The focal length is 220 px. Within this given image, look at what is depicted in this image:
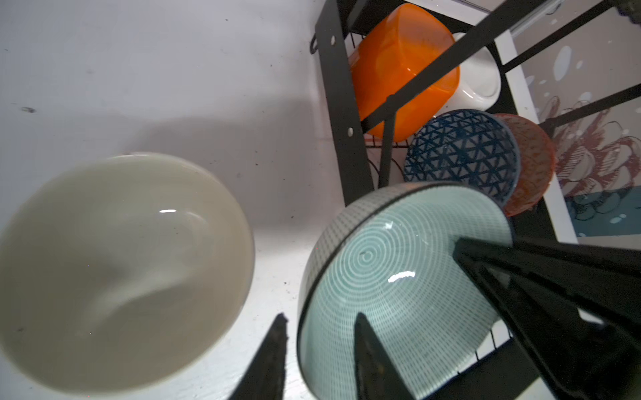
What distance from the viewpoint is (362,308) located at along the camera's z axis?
0.454 feet

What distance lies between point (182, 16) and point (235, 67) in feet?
0.221

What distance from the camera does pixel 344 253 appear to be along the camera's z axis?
130 millimetres

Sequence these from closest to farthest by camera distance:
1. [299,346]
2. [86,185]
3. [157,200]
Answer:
[299,346] < [86,185] < [157,200]

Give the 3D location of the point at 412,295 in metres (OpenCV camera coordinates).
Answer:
(0.059, 0.060, 0.143)

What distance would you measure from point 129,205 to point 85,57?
147 millimetres

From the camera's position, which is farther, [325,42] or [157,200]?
[325,42]

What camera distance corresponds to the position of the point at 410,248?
14.0 centimetres

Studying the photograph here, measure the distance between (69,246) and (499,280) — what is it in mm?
232

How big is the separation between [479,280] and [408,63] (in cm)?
16.9

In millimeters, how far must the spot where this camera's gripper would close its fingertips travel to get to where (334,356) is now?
35

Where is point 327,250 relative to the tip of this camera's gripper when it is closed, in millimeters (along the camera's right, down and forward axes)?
(4, -32, -13)

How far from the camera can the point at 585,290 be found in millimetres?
82

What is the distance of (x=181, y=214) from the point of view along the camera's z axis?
0.559ft

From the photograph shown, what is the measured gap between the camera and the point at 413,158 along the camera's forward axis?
0.952ft

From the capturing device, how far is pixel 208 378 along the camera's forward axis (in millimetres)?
181

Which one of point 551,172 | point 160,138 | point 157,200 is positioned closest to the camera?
point 157,200

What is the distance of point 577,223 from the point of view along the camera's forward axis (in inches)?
19.93

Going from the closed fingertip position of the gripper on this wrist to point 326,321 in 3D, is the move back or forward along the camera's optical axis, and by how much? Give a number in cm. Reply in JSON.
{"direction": "forward", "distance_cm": 2.5}

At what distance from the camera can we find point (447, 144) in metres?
0.282

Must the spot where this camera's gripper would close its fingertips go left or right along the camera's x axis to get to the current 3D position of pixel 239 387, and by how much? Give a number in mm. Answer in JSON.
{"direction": "left", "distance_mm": 21}

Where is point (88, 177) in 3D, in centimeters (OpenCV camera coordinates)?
(-12.1, -0.9, 11.8)

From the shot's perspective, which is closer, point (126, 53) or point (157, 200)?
point (157, 200)

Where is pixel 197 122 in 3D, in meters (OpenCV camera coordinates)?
(-0.117, -0.065, 0.216)

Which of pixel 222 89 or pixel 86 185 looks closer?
pixel 86 185

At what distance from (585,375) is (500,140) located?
0.184m

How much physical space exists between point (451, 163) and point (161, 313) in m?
0.332
